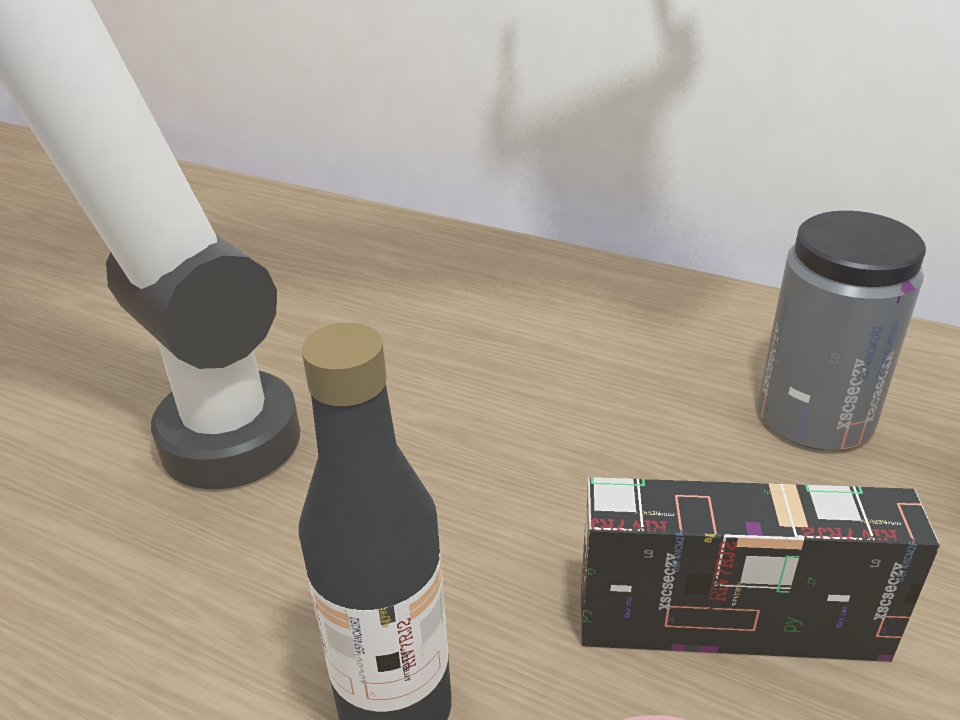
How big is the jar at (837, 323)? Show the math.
True size ≈ 16.1 cm
Edges: (799, 444), (872, 213)
Size in the image = √((872 - 799)² + (444 - 213)²) = 242 px
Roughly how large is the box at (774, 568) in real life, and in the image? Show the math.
True size ≈ 16.8 cm
Edges: (583, 559), (926, 576)
Size in the image = √((926 - 583)² + (576 - 559)²) = 343 px
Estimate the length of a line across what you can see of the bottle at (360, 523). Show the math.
True size ≈ 5.8 cm
Edges: (298, 529), (436, 517)
Size in the image = √((436 - 298)² + (529 - 517)²) = 139 px
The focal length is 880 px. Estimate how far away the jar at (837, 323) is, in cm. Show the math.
Depth = focal length · true size / size in the image = 880 · 16.1 / 242 = 58.5 cm
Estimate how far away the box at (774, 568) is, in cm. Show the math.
Depth = focal length · true size / size in the image = 880 · 16.8 / 343 = 43.1 cm
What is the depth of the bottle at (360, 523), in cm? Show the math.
Depth = focal length · true size / size in the image = 880 · 5.8 / 139 = 36.7 cm
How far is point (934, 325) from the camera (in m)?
0.73
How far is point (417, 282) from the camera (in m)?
0.81
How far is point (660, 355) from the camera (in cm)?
70.4
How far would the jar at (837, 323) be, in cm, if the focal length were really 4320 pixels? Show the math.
Depth = focal length · true size / size in the image = 4320 · 16.1 / 242 = 287.4 cm
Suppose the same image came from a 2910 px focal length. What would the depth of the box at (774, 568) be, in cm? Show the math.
Depth = focal length · true size / size in the image = 2910 · 16.8 / 343 = 142.5 cm
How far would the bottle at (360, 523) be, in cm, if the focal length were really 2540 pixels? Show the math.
Depth = focal length · true size / size in the image = 2540 · 5.8 / 139 = 106.0 cm
